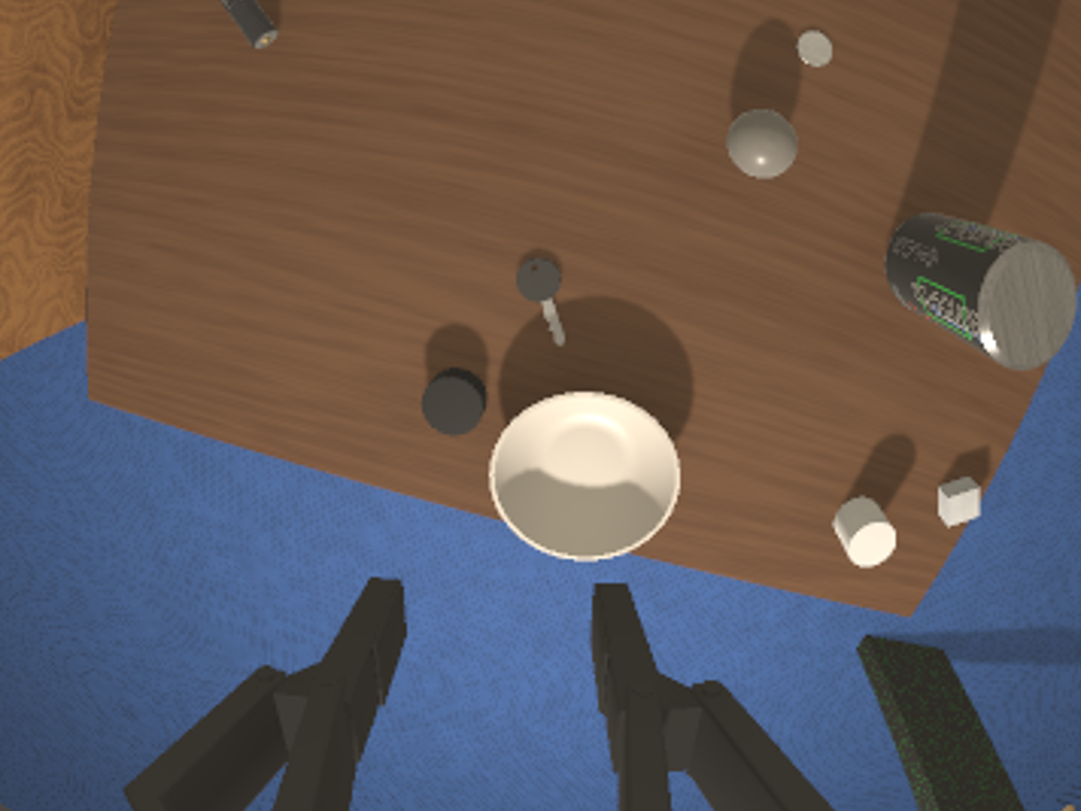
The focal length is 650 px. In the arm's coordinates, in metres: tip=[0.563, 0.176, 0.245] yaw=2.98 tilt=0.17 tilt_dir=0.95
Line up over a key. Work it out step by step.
Key: pixel (542, 290)
Spot straight below the gripper: (552, 352)
Gap right in the image ≈ -0.007 m
Gap up in the image ≈ 0.040 m
Image right, in the arm's axes = (cos(yaw), sin(yaw)) = (cos(2.98), sin(2.98)) = (-0.987, 0.161)
Image up, in the arm's axes = (-sin(yaw), cos(yaw)) = (-0.161, -0.987)
Move = gap right · image right + gap up · image up = -0.007 · (-0.987, 0.161) + 0.040 · (-0.161, -0.987) = (0.000, -0.041) m
New position = tip + move = (0.563, 0.176) + (0.000, -0.041) = (0.563, 0.135) m
Distance to move = √(0.000² + (-0.041)²) = 0.041 m
Lined up before the move (within 0.02 m)? 0.041 ≥ 0.02, so no
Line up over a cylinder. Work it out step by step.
Cylinder: pixel (863, 533)
Spot straight below the gripper: (552, 352)
Gap right in the image ≈ 0.220 m
Gap up in the image ≈ -0.102 m
Image right, in the arm's axes = (cos(yaw), sin(yaw)) = (cos(2.98), sin(2.98)) = (-0.987, 0.161)
Image up, in the arm's axes = (-sin(yaw), cos(yaw)) = (-0.161, -0.987)
Move = gap right · image right + gap up · image up = 0.220 · (-0.987, 0.161) + (-0.102) · (-0.161, -0.987) = (-0.201, 0.136) m
New position = tip + move = (0.563, 0.176) + (-0.201, 0.136) = (0.362, 0.312) m
Distance to move = √((-0.201)² + 0.136²) = 0.243 m
Lined up before the move (within 0.02 m)? 0.243 ≥ 0.02, so no
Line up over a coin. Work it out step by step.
Coin: pixel (815, 50)
Spot straight below the gripper: (552, 352)
Gap right in the image ≈ 0.149 m
Gap up in the image ≈ 0.202 m
Image right, in the arm's axes = (cos(yaw), sin(yaw)) = (cos(2.98), sin(2.98)) = (-0.987, 0.161)
Image up, in the arm's axes = (-sin(yaw), cos(yaw)) = (-0.161, -0.987)
Move = gap right · image right + gap up · image up = 0.149 · (-0.987, 0.161) + 0.202 · (-0.161, -0.987) = (-0.180, -0.175) m
New position = tip + move = (0.563, 0.176) + (-0.180, -0.175) = (0.383, 0.001) m
Distance to move = √((-0.180)² + (-0.175)²) = 0.251 m
Lined up before the move (within 0.02 m)? 0.251 ≥ 0.02, so no
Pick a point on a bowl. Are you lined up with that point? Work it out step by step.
Bowl: pixel (584, 475)
Spot straight below the gripper: (552, 352)
Gap right in the image ≈ 0.025 m
Gap up in the image ≈ -0.084 m
Image right, in the arm's axes = (cos(yaw), sin(yaw)) = (cos(2.98), sin(2.98)) = (-0.987, 0.161)
Image up, in the arm's axes = (-sin(yaw), cos(yaw)) = (-0.161, -0.987)
Move = gap right · image right + gap up · image up = 0.025 · (-0.987, 0.161) + (-0.084) · (-0.161, -0.987) = (-0.011, 0.087) m
New position = tip + move = (0.563, 0.176) + (-0.011, 0.087) = (0.552, 0.263) m
Distance to move = √((-0.011)² + 0.087²) = 0.088 m
Lined up (within 0.02 m)? 0.088 ≥ 0.02, so no
